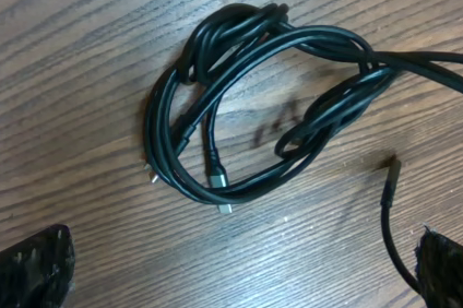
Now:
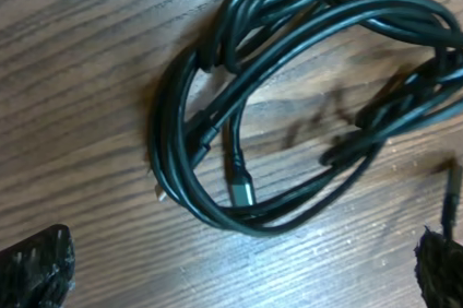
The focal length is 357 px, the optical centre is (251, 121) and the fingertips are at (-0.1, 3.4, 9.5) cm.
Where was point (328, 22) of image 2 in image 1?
[269, 47]
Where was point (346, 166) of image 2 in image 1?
[298, 157]
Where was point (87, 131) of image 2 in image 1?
[98, 135]
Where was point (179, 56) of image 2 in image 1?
[163, 75]
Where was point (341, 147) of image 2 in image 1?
[287, 138]
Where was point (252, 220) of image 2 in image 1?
[226, 193]
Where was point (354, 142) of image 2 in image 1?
[296, 132]
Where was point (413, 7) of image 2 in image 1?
[332, 34]
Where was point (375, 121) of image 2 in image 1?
[311, 117]
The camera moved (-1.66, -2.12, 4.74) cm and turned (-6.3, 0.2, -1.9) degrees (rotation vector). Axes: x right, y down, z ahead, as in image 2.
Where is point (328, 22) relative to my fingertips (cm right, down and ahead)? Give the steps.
Same point in image 1: (269, 47)
Lens distortion: small
With the camera's turn undone = (269, 47) rotated by (6.3, -0.2, 1.9) degrees = (271, 6)
Parallax in x = 271 - 328 = -57 px
Pixels from centre = 271 - 251 = 20 px
Depth = (focal length * move right - pixels from centre * move ahead) / parallax = (357 * (-1.66) - 20 * 4.74) / (-57) = (-592.62 - 94.8) / (-57) = -687.42 / (-57) = 12.1 cm
Right of the camera = (x - centre x) * depth / focal length = (328 - 251) * 12.1 / 357 = 2.6 cm
Down from the camera = (y - centre y) * depth / focal length = (22 - 121) * 12.1 / 357 = -3.4 cm
From the fingertips = (right, down, depth) - fingertips = (2.6, -3.4, 12.1) - (-0.1, 3.4, 9.5) = (2.7, -6.8, 2.6) cm
Between the fingers? no
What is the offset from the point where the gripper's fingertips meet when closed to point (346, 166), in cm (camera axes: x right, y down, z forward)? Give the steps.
Same point in image 1: (298, 157)
Lens distortion: small
With the camera's turn undone = (298, 157) rotated by (6.3, -0.2, 1.9) degrees = (296, 119)
Parallax in x = 296 - 346 = -50 px
Pixels from centre = 296 - 251 = 45 px
Depth = (focal length * move right - pixels from centre * move ahead) / parallax = (357 * (-1.66) - 45 * 4.74) / (-50) = (-592.62 - 213.3) / (-50) = -805.92 / (-50) = 16.1 cm
Right of the camera = (x - centre x) * depth / focal length = (346 - 251) * 16.1 / 357 = 4.3 cm
Down from the camera = (y - centre y) * depth / focal length = (166 - 121) * 16.1 / 357 = 2.0 cm
From the fingertips = (right, down, depth) - fingertips = (4.3, 2.0, 16.1) - (-0.1, 3.4, 9.5) = (4.4, -1.4, 6.6) cm
Between the fingers? no
